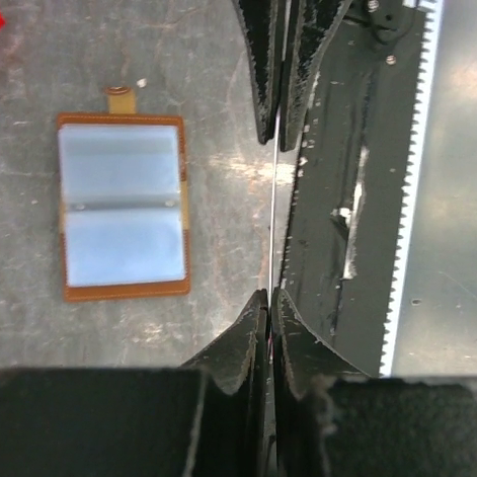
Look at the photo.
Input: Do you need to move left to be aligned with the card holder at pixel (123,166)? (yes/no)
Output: Yes
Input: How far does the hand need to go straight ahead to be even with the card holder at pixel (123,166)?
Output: ~18.7 centimetres
